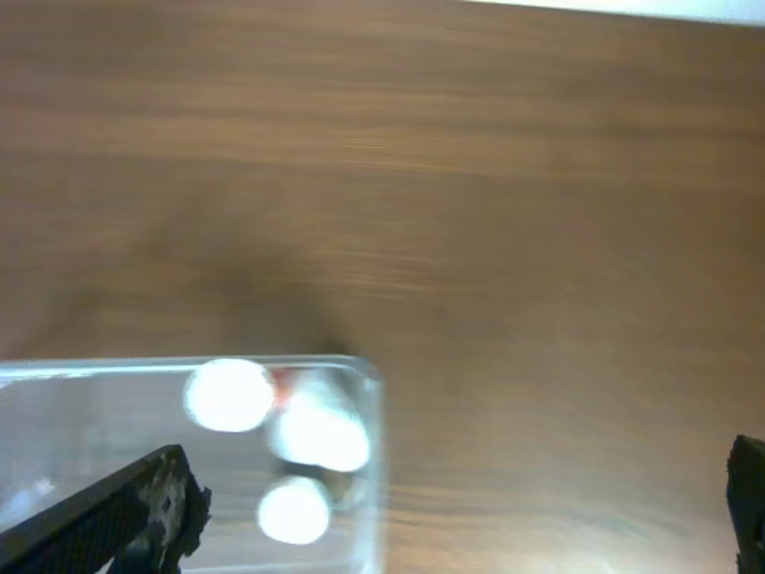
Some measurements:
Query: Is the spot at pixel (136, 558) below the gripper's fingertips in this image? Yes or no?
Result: yes
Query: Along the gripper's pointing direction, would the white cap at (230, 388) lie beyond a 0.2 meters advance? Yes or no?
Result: no
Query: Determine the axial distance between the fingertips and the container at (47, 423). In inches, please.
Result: 8.9 inches
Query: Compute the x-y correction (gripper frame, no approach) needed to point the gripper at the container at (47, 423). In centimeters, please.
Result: left 29.1 centimeters, down 17.8 centimeters
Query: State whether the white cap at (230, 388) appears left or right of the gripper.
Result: left
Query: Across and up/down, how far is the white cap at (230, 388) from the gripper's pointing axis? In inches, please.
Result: left 4.1 inches, down 3.1 inches
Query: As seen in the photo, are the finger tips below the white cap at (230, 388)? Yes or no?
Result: yes
